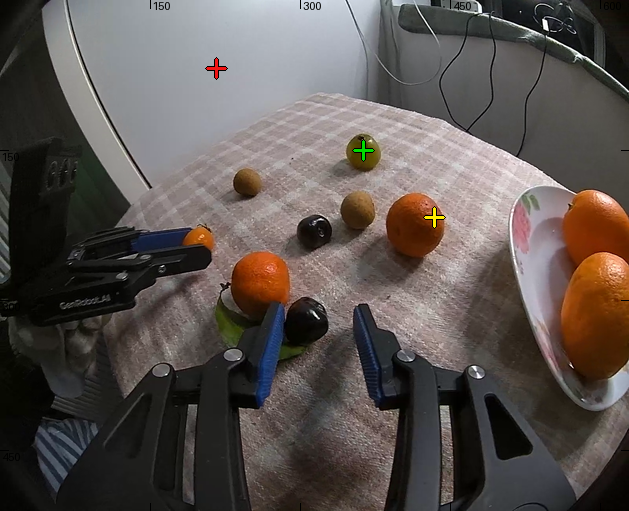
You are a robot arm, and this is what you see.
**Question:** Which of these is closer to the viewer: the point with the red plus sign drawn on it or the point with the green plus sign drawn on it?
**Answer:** It looks like the point with the green plus sign drawn on it is nearer.

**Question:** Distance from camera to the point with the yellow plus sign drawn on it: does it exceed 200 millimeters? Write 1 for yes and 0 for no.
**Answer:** 0

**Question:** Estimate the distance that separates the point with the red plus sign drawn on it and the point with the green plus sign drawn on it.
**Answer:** About 276 millimeters, straight-line.

